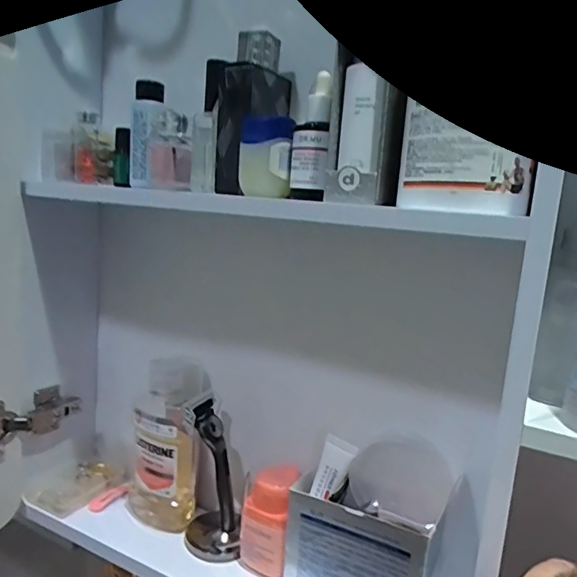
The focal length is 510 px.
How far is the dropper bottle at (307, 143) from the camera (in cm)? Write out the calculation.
Opposite edges: (318, 72), (305, 200)
True size ≈ 9.4 cm
Size in pixels = √((318 − 305)² + (200 − 72)²) = 129 px
Depth = focal length × true size ÷ size in pixels = 510 × 9.4 ÷ 129 = 37.2 cm
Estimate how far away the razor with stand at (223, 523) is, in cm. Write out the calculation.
Opposite edges: (212, 396), (212, 562)
True size ≈ 16.7 cm
Size in pixels = 562 − 396 = 166 px
Depth = focal length × true size ÷ size in pixels = 510 × 16.7 ÷ 166 = 51.3 cm
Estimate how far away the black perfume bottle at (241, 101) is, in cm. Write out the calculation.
Opposite edges: (241, 30), (241, 194)
True size ≈ 13.6 cm
Size in pixels = 194 − 30 = 164 px
Depth = focal length × true size ÷ size in pixels = 510 × 13.6 ÷ 164 = 42.3 cm
